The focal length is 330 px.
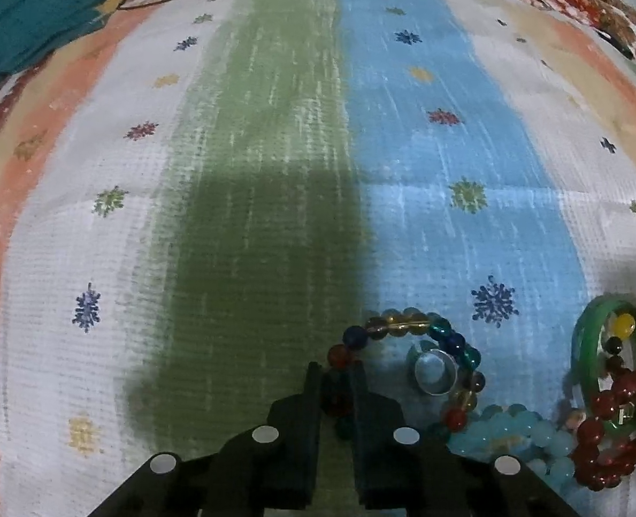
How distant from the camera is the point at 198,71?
0.672 ft

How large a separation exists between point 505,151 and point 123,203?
0.22 m

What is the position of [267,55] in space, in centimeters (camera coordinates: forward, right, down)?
(21.1, -3.9, -15.3)

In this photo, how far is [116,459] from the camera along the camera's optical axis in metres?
0.10

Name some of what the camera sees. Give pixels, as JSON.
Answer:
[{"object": "multicoloured bracelet", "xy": [457, 347]}]

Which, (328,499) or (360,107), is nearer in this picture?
(328,499)

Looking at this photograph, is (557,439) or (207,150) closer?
(557,439)

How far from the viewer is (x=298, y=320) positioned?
0.418 feet

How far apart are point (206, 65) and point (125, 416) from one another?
0.768 ft

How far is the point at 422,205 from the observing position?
15.1 cm

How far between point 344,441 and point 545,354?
9.7 centimetres

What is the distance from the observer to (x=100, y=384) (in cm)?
11.2

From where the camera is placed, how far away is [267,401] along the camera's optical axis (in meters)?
0.11

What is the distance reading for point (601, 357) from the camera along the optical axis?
0.359 feet

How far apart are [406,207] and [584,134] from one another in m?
0.18

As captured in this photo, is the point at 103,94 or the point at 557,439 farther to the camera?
the point at 103,94

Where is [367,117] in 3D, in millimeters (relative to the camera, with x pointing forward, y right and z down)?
(178, 28, -83)

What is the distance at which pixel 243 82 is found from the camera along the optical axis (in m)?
0.20
